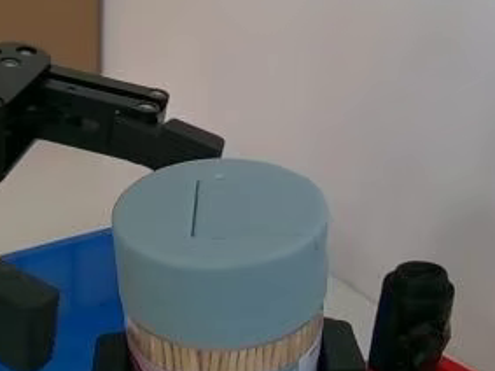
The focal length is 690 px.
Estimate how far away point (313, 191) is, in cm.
14.8
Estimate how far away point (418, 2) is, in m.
0.541
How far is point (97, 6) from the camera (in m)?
0.924
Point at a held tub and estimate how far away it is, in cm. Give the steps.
Position in the image: (223, 296)
Opposite edges: (127, 336), (321, 320)
Apparent size = √((321 - 127)² + (336 - 320)²) = 195 px
Physical size ≈ 4.0 cm
Distance = focal length × physical size / apparent size = 690 × 4.0 / 195 = 14.2 cm
